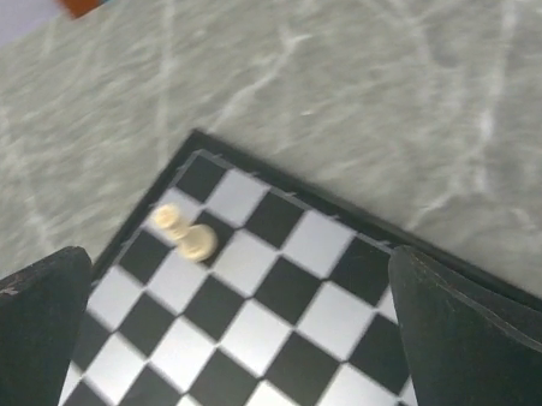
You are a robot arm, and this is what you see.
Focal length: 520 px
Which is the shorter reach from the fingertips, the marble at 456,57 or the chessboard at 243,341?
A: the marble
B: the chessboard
B
